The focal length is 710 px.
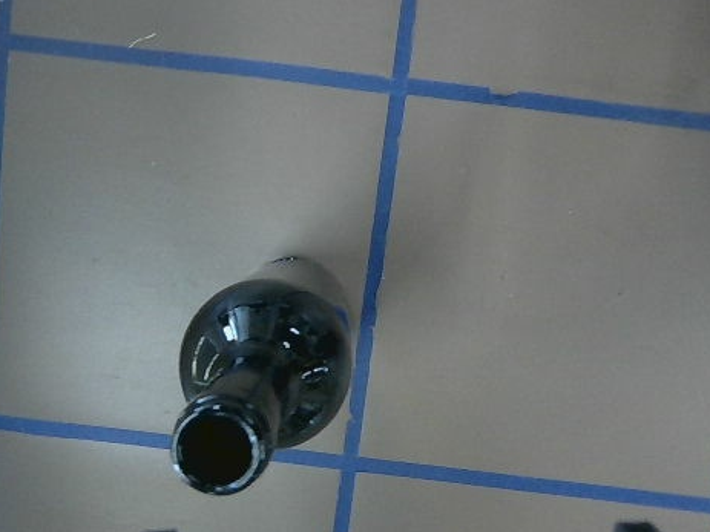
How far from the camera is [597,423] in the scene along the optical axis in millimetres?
450

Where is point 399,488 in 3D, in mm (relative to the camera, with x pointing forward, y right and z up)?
(455, 29, -143)

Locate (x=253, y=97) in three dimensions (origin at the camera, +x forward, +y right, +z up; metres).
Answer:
(0.428, -0.061, 0.102)

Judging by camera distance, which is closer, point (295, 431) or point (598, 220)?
point (295, 431)

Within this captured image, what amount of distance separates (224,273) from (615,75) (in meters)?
0.265

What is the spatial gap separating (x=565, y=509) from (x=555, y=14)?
308 mm

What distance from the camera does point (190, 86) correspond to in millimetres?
427

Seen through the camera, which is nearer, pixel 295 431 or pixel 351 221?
pixel 295 431

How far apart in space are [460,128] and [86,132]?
0.227 meters

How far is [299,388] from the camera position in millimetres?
271

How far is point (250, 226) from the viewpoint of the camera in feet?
1.432

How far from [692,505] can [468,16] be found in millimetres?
339

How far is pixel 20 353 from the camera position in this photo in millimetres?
447

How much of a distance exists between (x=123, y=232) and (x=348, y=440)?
0.634 feet

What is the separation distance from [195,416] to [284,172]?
25.7cm

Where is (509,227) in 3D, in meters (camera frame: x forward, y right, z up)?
(0.436, 0.095, 0.023)

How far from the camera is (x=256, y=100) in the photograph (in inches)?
16.85

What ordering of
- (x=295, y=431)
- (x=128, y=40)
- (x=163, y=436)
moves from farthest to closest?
(x=163, y=436) > (x=128, y=40) > (x=295, y=431)

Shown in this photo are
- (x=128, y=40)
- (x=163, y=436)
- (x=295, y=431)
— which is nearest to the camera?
(x=295, y=431)

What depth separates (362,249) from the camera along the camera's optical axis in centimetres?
43.8

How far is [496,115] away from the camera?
0.429 metres

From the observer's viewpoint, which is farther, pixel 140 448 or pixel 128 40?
pixel 140 448

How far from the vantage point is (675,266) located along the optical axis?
0.439 m
